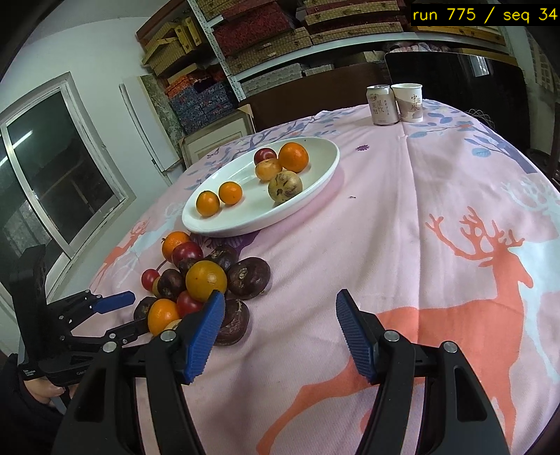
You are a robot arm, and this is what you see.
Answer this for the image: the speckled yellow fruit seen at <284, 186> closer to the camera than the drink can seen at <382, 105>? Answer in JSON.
{"estimate": true}
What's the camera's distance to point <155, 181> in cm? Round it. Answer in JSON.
{"estimate_cm": 134}
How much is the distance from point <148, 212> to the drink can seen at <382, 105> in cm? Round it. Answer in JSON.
{"estimate_cm": 64}
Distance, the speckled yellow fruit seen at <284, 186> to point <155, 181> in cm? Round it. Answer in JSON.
{"estimate_cm": 148}
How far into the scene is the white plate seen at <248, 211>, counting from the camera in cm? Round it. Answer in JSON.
{"estimate_cm": 29}
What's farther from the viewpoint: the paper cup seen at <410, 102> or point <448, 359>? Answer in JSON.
{"estimate": "paper cup seen at <410, 102>"}
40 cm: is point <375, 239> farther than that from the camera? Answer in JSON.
{"estimate": false}
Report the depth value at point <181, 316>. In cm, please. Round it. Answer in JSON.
{"estimate_cm": 18}
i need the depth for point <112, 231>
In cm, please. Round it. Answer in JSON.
{"estimate_cm": 104}
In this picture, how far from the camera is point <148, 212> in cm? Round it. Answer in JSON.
{"estimate_cm": 51}
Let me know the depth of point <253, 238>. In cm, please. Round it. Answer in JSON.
{"estimate_cm": 25}
